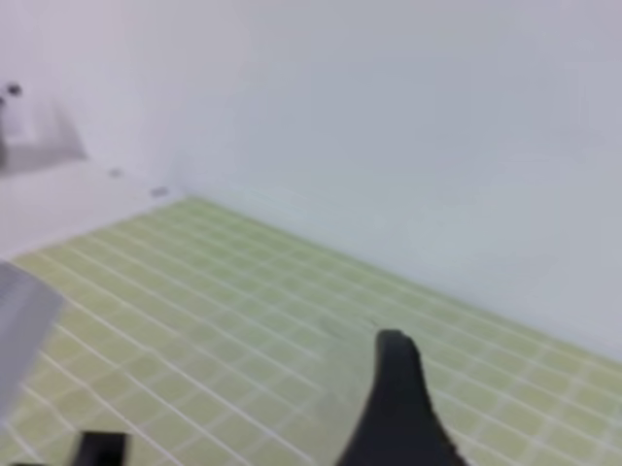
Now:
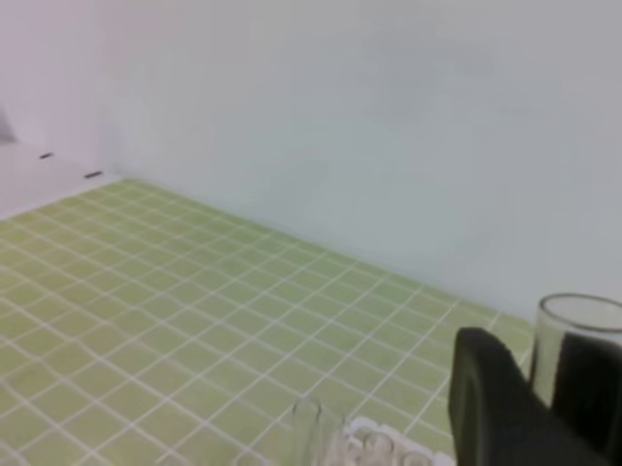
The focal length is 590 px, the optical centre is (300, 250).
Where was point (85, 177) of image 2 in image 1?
[152, 194]
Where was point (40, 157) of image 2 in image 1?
[109, 174]
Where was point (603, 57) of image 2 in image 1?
out of view
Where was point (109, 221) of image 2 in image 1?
[177, 237]
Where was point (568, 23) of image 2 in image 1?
out of view
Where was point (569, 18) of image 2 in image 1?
out of view
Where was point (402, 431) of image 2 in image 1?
hidden
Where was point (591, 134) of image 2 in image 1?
out of view
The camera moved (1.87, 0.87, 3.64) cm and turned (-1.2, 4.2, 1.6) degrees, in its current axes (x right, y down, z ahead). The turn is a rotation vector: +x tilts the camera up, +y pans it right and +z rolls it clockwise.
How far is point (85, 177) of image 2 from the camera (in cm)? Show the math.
Same point in image 1: (152, 194)
Lens distortion: small
With the camera's turn undone = (152, 194) rotated by (1.2, -4.2, -1.6) degrees = (103, 185)
Disparity in x = 103 - 85 = 18 px
Pixels from centre = 103 - 300 = -197 px
Depth = (focal length * move right - pixels from centre * move ahead) / disparity = (590 * 1.87 - (-197) * 3.64) / 18 = (1103.3 - (-717.08)) / 18 = 1820.38 / 18 = 101.1 cm
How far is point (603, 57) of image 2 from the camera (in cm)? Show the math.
Same point in image 1: out of view, so can't triangulate
Estimated depth ~ 52.0 cm
